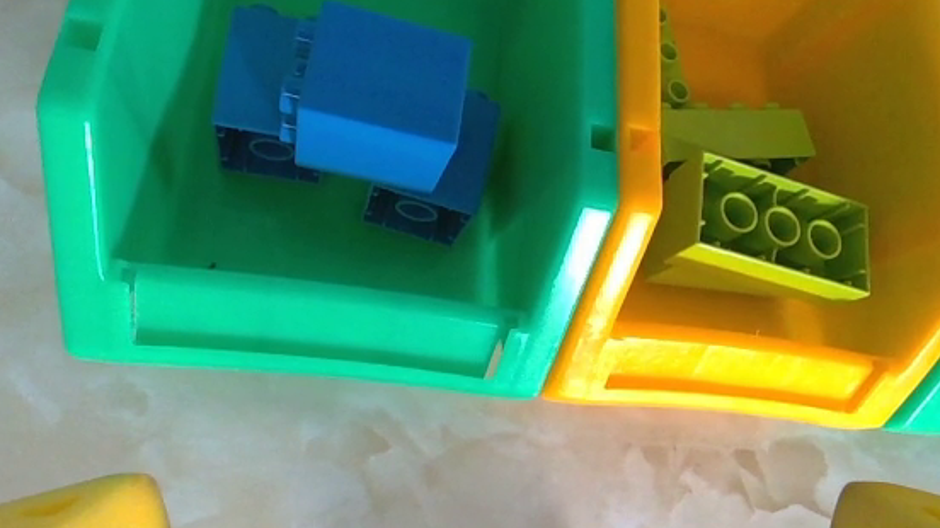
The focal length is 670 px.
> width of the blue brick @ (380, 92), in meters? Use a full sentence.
Side to side, the width of the blue brick @ (380, 92) is about 0.038 meters.
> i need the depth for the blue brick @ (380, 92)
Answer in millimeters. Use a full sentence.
Seen from the camera, the blue brick @ (380, 92) lies at a depth of 160 millimeters.
